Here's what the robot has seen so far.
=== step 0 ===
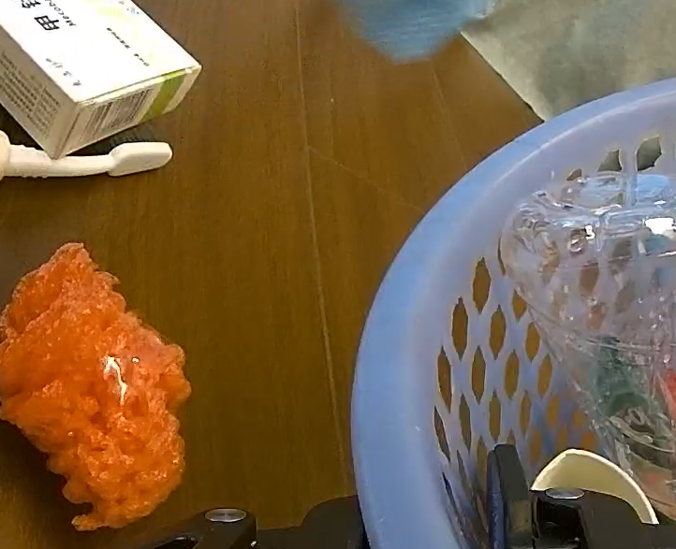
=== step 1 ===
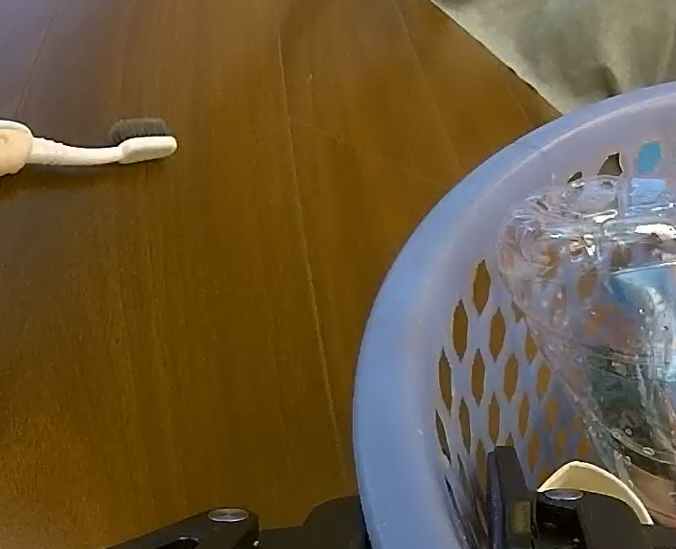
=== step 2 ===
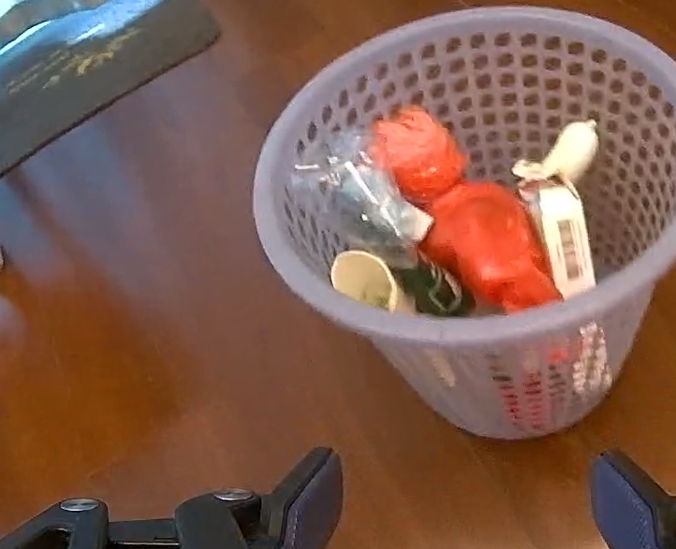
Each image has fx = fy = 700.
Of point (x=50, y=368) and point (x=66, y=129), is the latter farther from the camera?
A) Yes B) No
A

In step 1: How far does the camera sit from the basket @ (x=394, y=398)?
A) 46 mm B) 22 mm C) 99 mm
C

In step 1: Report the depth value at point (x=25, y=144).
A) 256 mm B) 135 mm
A

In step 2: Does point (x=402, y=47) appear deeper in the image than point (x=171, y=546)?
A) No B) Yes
B

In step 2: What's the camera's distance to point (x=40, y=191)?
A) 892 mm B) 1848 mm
A

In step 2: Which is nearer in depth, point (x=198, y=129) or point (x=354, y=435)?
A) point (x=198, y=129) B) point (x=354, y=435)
B

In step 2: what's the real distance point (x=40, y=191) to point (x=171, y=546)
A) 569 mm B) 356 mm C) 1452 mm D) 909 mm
D

